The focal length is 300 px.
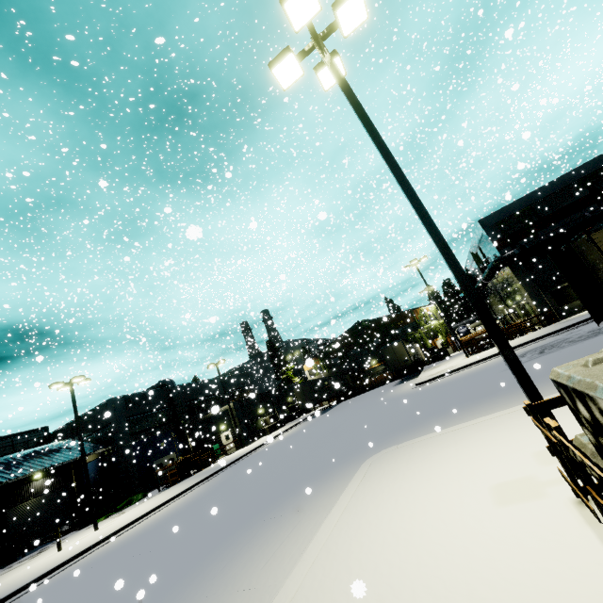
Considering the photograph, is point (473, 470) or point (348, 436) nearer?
point (473, 470)

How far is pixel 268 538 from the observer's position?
7.57m

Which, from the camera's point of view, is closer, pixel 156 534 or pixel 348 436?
pixel 156 534

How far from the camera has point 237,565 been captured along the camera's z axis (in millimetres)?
6805

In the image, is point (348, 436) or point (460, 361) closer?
point (348, 436)

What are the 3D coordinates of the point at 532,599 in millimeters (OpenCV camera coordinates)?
(2201, 2838, 2869)

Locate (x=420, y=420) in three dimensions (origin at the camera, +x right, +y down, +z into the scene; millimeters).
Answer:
(5074, 5074, 12836)

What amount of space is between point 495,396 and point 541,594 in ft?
33.7

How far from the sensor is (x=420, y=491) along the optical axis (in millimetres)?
5965

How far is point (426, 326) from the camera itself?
45594 millimetres

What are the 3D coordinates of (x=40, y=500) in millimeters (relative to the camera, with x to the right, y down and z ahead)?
(-25216, 19219, 29078)

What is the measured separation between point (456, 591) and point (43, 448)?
40.6 m

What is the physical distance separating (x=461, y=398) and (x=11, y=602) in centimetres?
2023

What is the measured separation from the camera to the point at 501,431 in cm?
719

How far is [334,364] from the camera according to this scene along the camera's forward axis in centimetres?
5162

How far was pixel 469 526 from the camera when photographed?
14.2ft

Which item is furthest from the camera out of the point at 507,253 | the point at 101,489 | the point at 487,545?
the point at 101,489

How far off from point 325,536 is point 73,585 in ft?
37.0

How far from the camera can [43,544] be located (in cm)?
2522

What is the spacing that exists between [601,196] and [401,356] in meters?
21.6

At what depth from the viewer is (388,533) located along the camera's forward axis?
4988 millimetres

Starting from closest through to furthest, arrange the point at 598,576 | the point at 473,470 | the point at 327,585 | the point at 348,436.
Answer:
the point at 598,576
the point at 327,585
the point at 473,470
the point at 348,436

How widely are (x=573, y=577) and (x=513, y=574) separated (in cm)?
54
